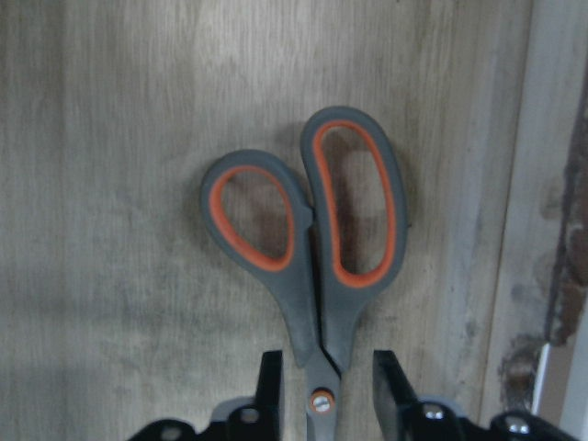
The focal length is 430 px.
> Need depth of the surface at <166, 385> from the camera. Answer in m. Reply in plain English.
The picture puts the surface at <166, 385> at a depth of 0.191 meters.
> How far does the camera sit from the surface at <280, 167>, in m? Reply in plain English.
The camera sees the surface at <280, 167> at a depth of 0.169 meters.
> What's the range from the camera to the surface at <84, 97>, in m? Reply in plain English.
The camera depth at the surface at <84, 97> is 0.168 meters.
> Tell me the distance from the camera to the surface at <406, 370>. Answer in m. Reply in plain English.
The surface at <406, 370> sits 0.140 meters from the camera.
